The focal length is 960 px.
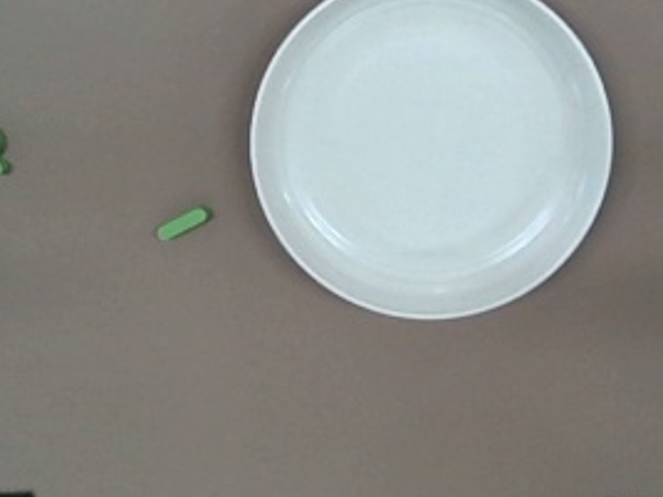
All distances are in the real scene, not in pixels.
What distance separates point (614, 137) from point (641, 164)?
23 millimetres

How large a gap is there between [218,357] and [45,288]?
112 mm

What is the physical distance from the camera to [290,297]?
581 mm

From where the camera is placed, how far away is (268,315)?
1.921 feet

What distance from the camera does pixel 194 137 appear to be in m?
0.55

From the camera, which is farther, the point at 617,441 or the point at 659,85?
the point at 617,441

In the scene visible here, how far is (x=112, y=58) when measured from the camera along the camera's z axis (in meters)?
0.54

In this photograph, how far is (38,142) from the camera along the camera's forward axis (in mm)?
563

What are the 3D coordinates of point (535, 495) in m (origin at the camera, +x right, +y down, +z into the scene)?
(0.129, 0.155, 0.608)

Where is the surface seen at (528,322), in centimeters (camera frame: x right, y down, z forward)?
(11.8, 4.4, 57.3)

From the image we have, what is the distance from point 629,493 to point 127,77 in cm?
39.7

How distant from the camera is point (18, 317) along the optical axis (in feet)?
1.97

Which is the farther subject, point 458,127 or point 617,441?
point 617,441

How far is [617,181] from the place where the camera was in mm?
541

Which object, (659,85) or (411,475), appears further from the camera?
(411,475)

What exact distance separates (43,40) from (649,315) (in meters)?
0.39

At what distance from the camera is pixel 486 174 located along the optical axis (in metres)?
0.54

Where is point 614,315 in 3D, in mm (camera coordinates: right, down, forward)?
(169, 40, 567)

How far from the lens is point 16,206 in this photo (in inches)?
22.72

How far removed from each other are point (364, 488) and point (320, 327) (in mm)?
112

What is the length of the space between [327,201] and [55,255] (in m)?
0.17
